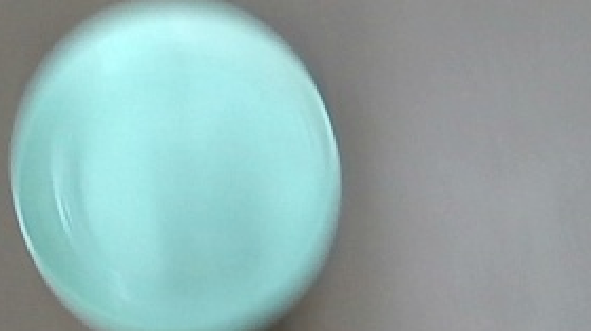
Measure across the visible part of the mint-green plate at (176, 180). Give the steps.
Actual span: about 19.7 cm
Opposite edges: (16, 208), (333, 138)
Apparent span = sqrt((333 - 16)^2 + (208 - 138)^2) = 325 px
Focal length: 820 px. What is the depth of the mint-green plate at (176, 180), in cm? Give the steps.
Depth = focal length * actual span / apparent span = 820 * 19.7 / 325 = 49.7 cm
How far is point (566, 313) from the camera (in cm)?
47.3
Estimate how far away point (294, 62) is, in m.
0.474
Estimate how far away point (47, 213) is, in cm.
50.2
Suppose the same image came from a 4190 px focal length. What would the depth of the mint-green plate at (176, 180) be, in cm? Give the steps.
Depth = focal length * actual span / apparent span = 4190 * 19.7 / 325 = 254.0 cm
